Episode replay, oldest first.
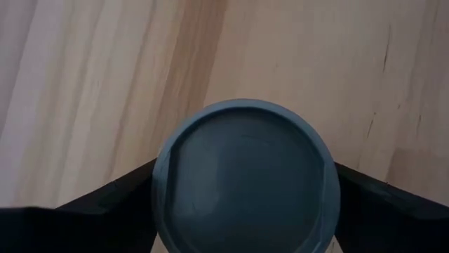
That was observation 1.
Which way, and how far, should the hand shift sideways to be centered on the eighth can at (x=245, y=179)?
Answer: 0.3 cm to the left
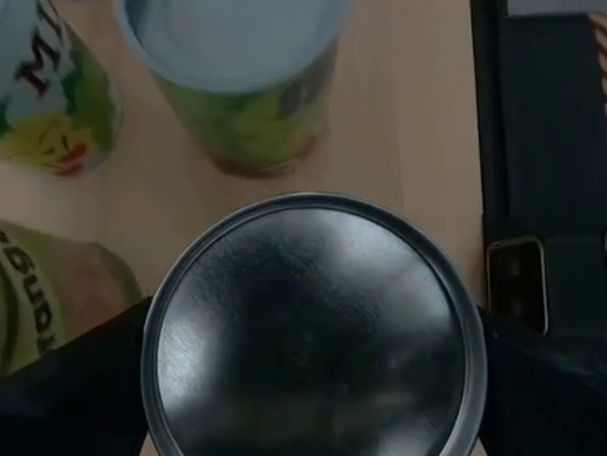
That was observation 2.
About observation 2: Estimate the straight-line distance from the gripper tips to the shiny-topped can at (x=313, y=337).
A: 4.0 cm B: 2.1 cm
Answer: B
